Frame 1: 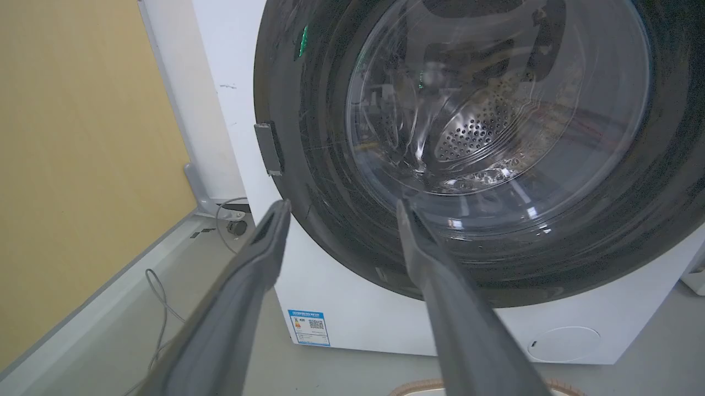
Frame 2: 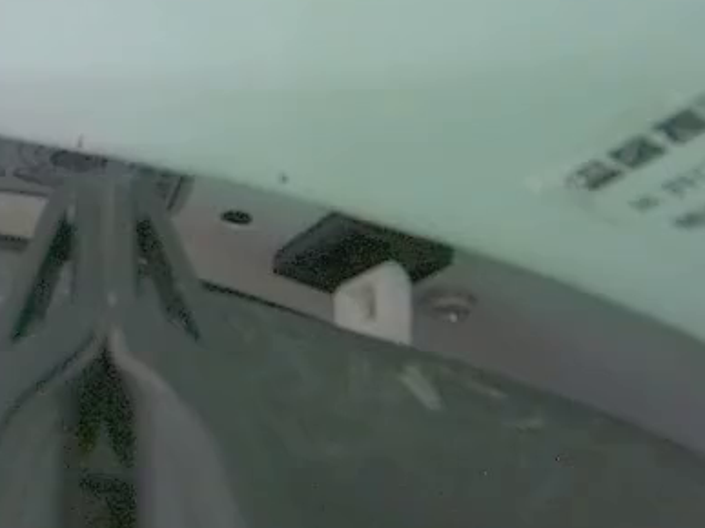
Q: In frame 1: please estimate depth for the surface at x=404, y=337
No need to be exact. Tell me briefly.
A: Approximately 49 centimetres.
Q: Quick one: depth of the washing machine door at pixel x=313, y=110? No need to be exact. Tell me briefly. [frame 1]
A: Roughly 30 centimetres.
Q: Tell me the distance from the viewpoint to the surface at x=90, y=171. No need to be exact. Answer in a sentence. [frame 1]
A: That's 66 centimetres.
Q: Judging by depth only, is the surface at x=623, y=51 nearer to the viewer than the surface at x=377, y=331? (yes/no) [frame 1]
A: yes
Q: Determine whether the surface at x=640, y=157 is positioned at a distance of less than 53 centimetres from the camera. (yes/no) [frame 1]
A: yes
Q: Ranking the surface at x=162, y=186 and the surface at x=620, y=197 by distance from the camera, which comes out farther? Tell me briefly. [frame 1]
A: the surface at x=162, y=186
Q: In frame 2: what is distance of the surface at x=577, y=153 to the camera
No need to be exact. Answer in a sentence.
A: It's 10 centimetres away.
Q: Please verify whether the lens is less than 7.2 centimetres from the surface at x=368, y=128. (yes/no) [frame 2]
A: no
